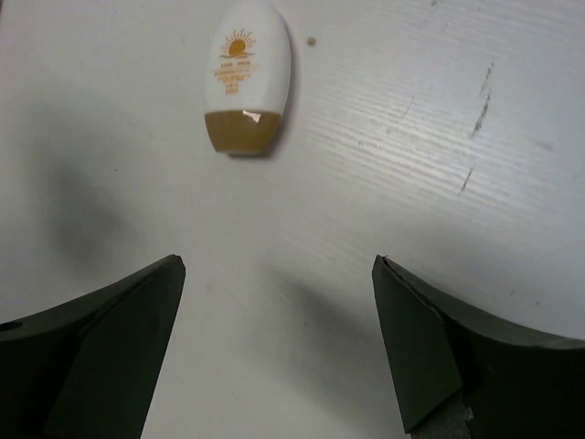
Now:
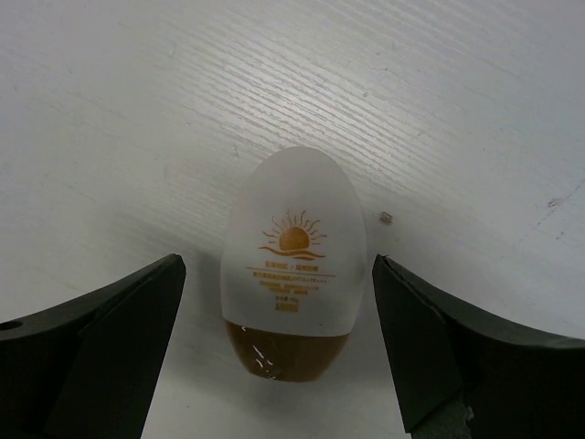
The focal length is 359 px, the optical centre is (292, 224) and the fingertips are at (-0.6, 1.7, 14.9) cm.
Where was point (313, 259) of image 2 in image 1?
[247, 56]
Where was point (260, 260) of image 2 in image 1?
[218, 65]
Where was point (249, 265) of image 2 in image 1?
[213, 69]
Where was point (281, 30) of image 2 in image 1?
out of view
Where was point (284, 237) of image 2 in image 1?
[231, 47]
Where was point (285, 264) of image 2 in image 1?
[231, 63]
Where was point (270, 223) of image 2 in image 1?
[224, 40]
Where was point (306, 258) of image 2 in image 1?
[243, 56]
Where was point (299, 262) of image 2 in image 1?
[239, 60]
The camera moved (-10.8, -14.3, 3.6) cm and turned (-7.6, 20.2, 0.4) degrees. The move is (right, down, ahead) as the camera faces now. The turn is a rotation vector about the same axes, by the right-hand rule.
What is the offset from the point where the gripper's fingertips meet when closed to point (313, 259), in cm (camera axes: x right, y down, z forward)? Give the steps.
In image 1: (247, 56)
Lens distortion: small
Without the rotation = (247, 56) rotated by (7.6, -20.2, -0.4) degrees = (94, -32)
Shift in y = -32 - 259 = -291 px
Pixels from centre = -32 - 224 = -256 px
Depth = (focal length * move down - pixels from centre * move ahead) / shift = (359 * (-14.3) - (-256) * 3.6) / (-291) = (-5133.7 - (-921.6)) / (-291) = -4212.1 / (-291) = 14.5 cm
Right of the camera = (x - centre x) * depth / focal length = (313 - 292) * 14.5 / 359 = 0.8 cm
Down from the camera = (y - centre y) * depth / focal length = (259 - 224) * 14.5 / 359 = 1.4 cm
Offset = (right, down, depth) - fingertips = (0.8, 1.4, 14.5) - (-0.6, 1.7, 14.9) = (1.4, -0.3, -0.4) cm
Between the fingers? yes
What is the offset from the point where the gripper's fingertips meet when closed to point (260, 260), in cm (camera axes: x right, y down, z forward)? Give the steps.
In image 1: (218, 65)
Lens distortion: small
Without the rotation = (218, 65) rotated by (7.6, -20.2, -0.4) degrees = (54, -27)
Shift in y = -27 - 260 = -287 px
Pixels from centre = -27 - 224 = -251 px
Depth = (focal length * move down - pixels from centre * move ahead) / shift = (359 * (-14.3) - (-251) * 3.6) / (-287) = (-5133.7 - (-903.6)) / (-287) = -4230.1 / (-287) = 14.7 cm
Right of the camera = (x - centre x) * depth / focal length = (260 - 292) * 14.7 / 359 = -1.3 cm
Down from the camera = (y - centre y) * depth / focal length = (260 - 224) * 14.7 / 359 = 1.5 cm
Offset = (right, down, depth) - fingertips = (-1.3, 1.5, 14.7) - (-0.6, 1.7, 14.9) = (-0.7, -0.2, -0.2) cm
Between the fingers? yes
